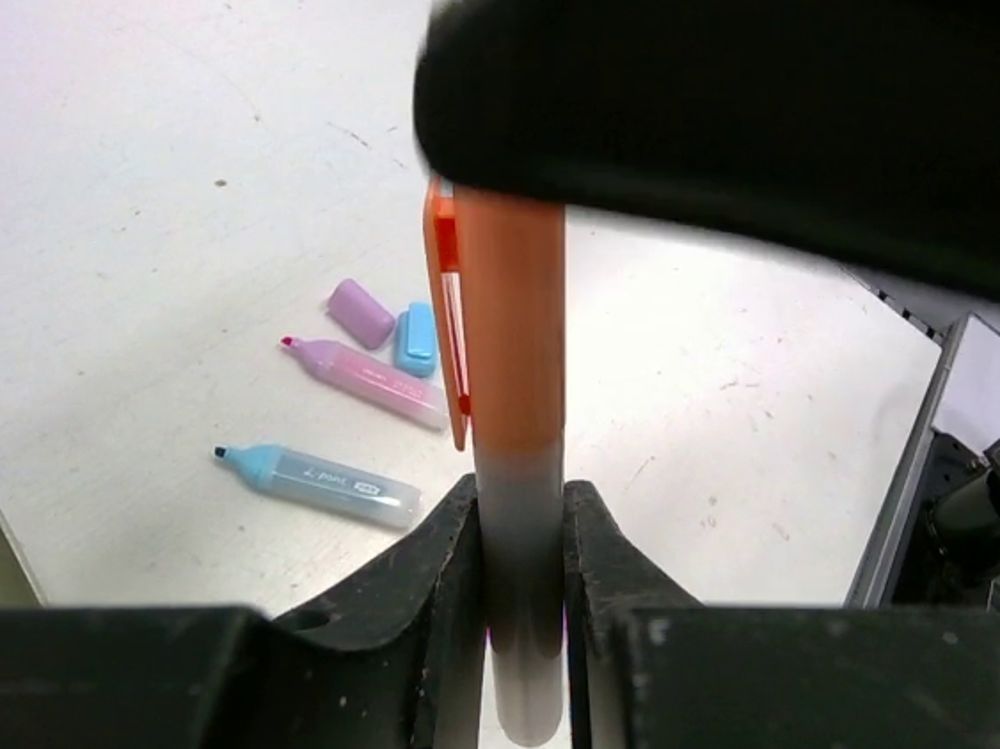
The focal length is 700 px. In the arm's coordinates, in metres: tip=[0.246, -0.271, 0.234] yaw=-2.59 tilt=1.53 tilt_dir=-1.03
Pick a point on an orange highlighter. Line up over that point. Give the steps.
Orange highlighter: at (510, 323)
Where the gripper would land: (371, 723)
Gap right in the image ≈ -0.023 m (measured in the arm's xy plane; from this camera angle, the point appears right of the landing spot)
Gap up in the image ≈ -0.014 m (measured in the arm's xy plane; from this camera angle, the point appears above the landing spot)
Image right, in the arm's axes = (cos(yaw), sin(yaw)) = (cos(-2.59), sin(-2.59)) = (-0.852, -0.524)
Image up, in the arm's axes = (-sin(yaw), cos(yaw)) = (0.524, -0.852)
Move = gap right · image right + gap up · image up = -0.023 · (-0.852, -0.524) + (-0.014) · (0.524, -0.852) = (0.012, 0.024) m
Goal = tip + move = (0.246, -0.271) + (0.012, 0.024) = (0.258, -0.247) m
Length of the move = √(0.012² + 0.024²) = 0.027 m
Lined up before the move (within 0.02 m)? 0.027 ≥ 0.02, so no
